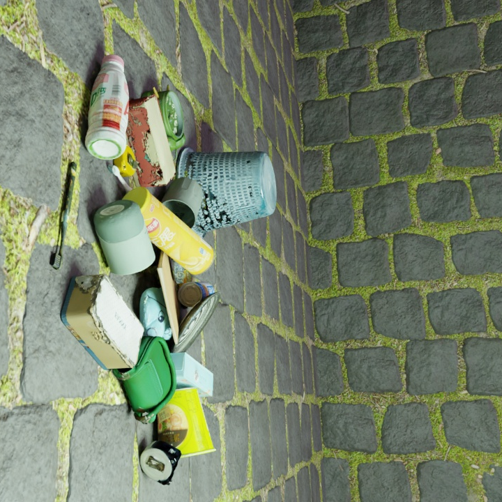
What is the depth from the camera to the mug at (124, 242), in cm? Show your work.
Edges: (111, 202), (135, 273)
True span across the view ~ 12.7 cm
Span in the image = sqrt((135 - 111)**2 + (273 - 202)**2) = 75 px
Focal length ~ 640 px
Depth = focal length * true span / span in the image = 640 * 12.7 / 75 = 108.4 cm
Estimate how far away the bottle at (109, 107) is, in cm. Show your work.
Edges: (109, 54), (105, 160)
True span across the view ~ 18.1 cm
Span in the image = sqrt((109 - 105)**2 + (160 - 54)**2) = 106 px
Depth = focal length * true span / span in the image = 640 * 18.1 / 106 = 109.3 cm
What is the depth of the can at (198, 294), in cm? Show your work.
Edges: (177, 291), (215, 291)
True span across the view ~ 8.3 cm
Span in the image = 215 - 177 = 38 px
Depth = focal length * true span / span in the image = 640 * 8.3 / 38 = 139.8 cm
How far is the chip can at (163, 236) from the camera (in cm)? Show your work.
Edges: (125, 194), (208, 268)
True span across the view ~ 20.8 cm
Span in the image = sqrt((208 - 125)**2 + (268 - 194)**2) = 111 px
Depth = focal length * true span / span in the image = 640 * 20.8 / 111 = 119.9 cm
